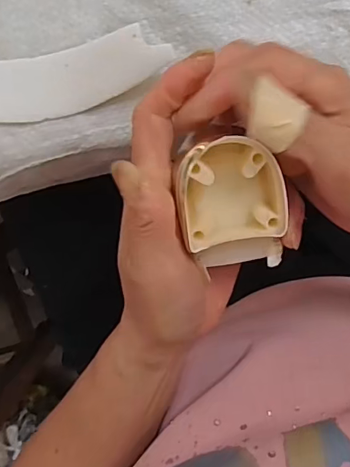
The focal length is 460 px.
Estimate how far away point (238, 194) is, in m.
0.193
